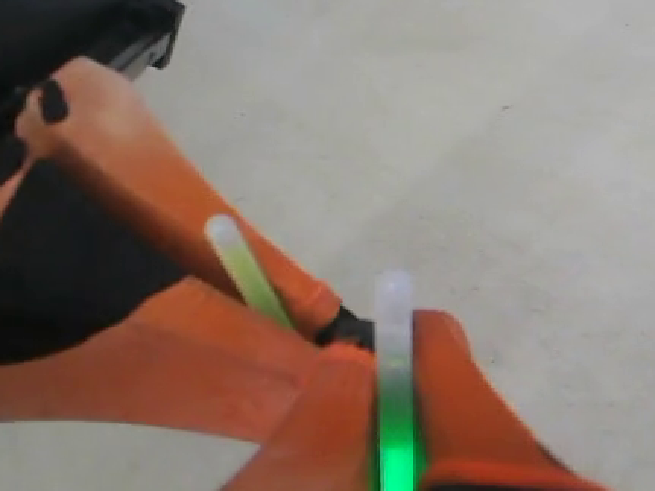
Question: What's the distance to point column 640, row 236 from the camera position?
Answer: The camera is 33.8 centimeters from point column 640, row 236.

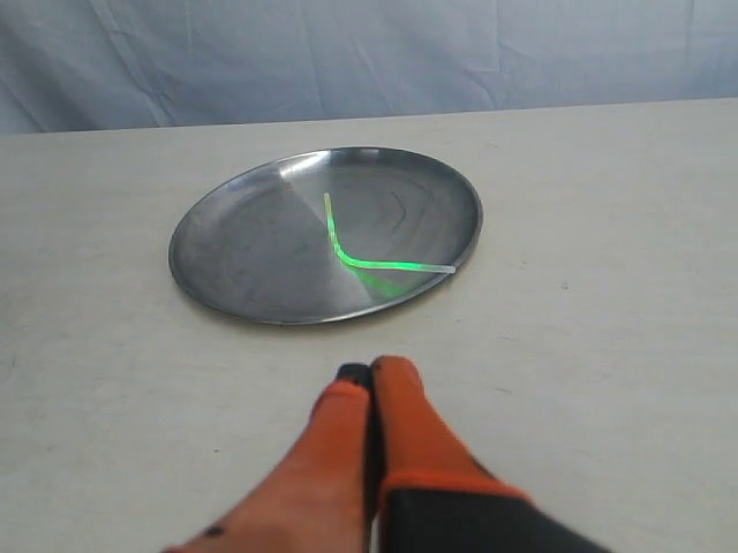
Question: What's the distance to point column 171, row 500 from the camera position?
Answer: The camera is 29.0 centimeters from point column 171, row 500.

